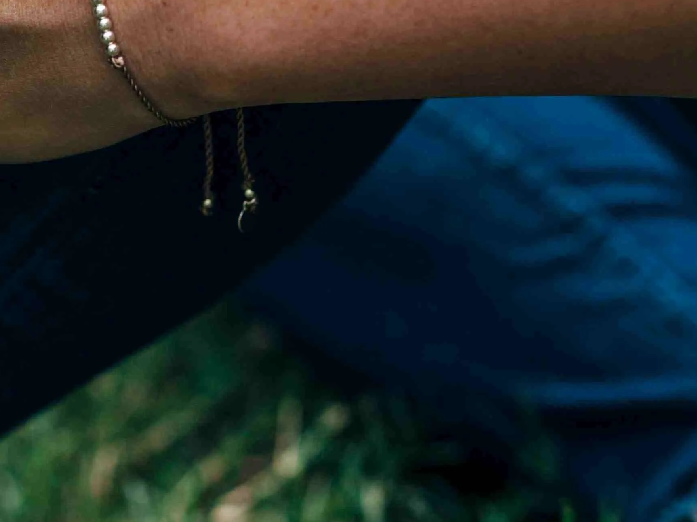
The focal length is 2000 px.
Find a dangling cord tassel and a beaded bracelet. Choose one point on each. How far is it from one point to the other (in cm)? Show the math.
Dangling cord tassel: pixel (245, 175), depth: about 41.7 cm
Beaded bracelet: pixel (116, 45), depth: about 39.0 cm
Gap across the image: about 3.8 cm
Depth gap = 41.7 - 39.0 = 2.7 cm
Straight-line distance = sqrt(gap across the image^2 + depth gap^2) = sqrt(3.8^2 + 2.7^2) = 4.7 cm
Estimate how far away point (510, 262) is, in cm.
57.6
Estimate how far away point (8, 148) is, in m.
0.409
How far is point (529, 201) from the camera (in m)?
0.579
